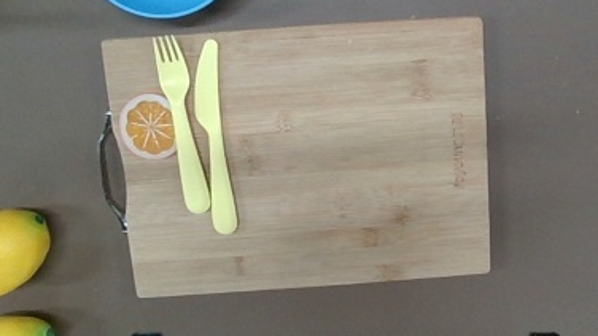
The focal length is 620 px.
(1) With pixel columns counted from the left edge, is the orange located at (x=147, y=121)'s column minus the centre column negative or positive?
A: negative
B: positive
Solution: A
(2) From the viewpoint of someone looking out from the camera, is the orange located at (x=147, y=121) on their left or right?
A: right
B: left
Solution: B
